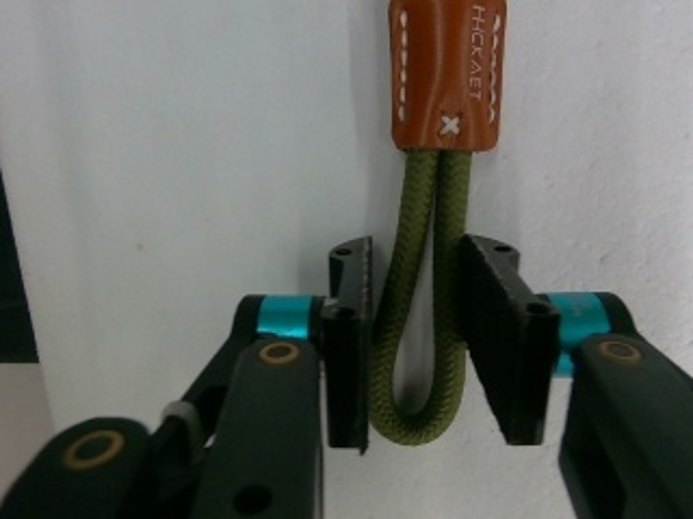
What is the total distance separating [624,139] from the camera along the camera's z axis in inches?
4.17

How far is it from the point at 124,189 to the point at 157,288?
0.02 m

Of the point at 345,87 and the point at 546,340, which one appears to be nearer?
the point at 546,340

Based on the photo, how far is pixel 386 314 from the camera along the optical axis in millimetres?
95

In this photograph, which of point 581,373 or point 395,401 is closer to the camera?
point 581,373

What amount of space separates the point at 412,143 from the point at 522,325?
0.05m

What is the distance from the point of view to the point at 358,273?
0.268ft

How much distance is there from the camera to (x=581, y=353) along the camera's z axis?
0.07m

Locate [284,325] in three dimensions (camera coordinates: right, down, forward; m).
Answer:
(-0.010, 0.011, 0.077)

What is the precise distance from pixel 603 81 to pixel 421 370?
3.15 inches

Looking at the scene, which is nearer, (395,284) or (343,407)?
(343,407)

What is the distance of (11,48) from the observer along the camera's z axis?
0.11 meters

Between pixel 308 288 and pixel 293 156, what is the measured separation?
0.101 feet

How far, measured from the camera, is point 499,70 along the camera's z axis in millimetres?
98

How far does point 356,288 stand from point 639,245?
0.08 meters

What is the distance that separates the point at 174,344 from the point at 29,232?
42 mm

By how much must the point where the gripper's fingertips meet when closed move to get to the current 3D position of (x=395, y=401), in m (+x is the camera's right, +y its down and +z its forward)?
(-0.002, 0.029, 0.004)

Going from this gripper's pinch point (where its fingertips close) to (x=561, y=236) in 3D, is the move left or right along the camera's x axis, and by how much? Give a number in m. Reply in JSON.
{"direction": "right", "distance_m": 0.037}

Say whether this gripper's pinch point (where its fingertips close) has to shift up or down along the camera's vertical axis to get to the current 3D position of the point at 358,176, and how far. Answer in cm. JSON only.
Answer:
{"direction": "up", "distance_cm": 2.6}

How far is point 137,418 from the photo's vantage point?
118 millimetres

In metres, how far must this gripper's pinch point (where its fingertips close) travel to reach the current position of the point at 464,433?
0.04

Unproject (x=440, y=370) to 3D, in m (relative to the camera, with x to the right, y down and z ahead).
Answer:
(0.020, 0.023, 0.097)

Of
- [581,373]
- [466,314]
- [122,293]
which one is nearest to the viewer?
[581,373]

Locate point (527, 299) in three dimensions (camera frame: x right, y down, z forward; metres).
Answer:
(0.028, 0.006, 0.071)

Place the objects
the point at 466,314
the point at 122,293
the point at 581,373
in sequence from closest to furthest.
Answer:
the point at 581,373 < the point at 466,314 < the point at 122,293

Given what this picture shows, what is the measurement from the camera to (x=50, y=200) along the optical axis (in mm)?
111

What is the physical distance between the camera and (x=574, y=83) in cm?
10.5
